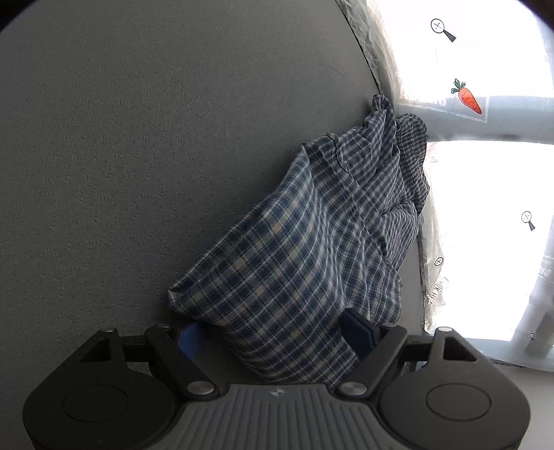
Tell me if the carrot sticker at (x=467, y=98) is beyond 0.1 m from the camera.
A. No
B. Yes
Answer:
B. Yes
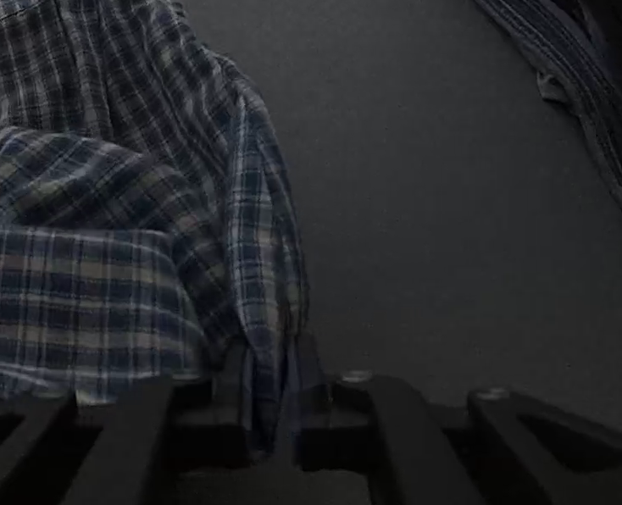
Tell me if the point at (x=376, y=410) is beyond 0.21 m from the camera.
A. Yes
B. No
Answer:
B. No
